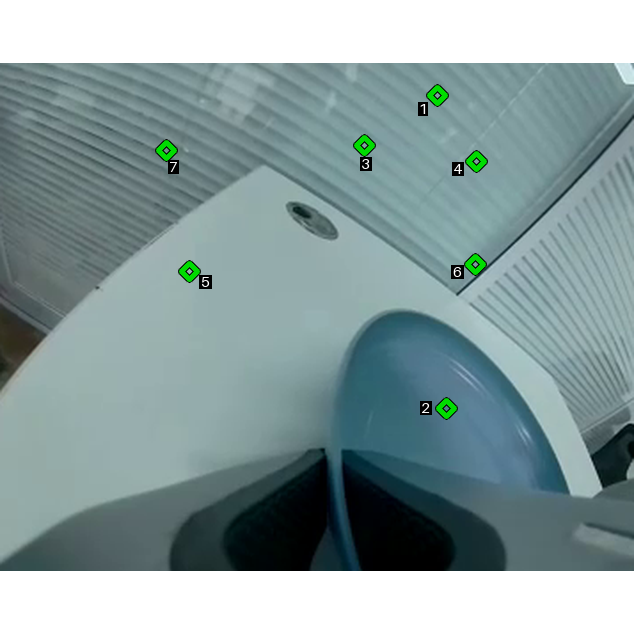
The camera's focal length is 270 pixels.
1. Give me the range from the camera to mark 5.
146 mm.
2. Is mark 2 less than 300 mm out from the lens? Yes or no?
yes
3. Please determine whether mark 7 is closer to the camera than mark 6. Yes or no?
yes
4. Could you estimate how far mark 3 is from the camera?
Its depth is about 339 mm.
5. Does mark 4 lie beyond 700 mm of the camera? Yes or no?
no
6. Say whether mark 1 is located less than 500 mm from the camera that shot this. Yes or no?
yes
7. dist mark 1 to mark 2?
That's roughly 385 mm.
